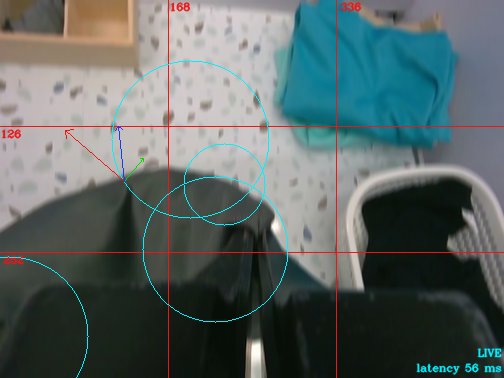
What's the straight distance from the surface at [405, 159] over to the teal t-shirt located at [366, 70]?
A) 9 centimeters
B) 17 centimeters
B
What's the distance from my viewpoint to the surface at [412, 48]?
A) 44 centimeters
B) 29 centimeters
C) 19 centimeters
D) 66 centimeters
A
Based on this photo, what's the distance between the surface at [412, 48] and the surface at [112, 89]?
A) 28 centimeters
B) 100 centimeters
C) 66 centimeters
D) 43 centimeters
D
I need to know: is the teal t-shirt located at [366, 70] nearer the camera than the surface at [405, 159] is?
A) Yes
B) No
A
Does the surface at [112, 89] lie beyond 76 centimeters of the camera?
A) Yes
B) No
B
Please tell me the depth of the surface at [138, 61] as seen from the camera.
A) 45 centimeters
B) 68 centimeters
A
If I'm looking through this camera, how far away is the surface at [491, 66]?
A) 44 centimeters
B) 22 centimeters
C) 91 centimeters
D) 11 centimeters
A
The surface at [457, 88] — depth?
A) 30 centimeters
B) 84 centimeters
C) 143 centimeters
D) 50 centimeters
D
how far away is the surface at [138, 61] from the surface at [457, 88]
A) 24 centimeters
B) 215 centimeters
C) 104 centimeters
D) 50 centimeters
D
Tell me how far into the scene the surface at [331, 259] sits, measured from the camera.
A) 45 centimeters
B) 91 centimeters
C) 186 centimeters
A
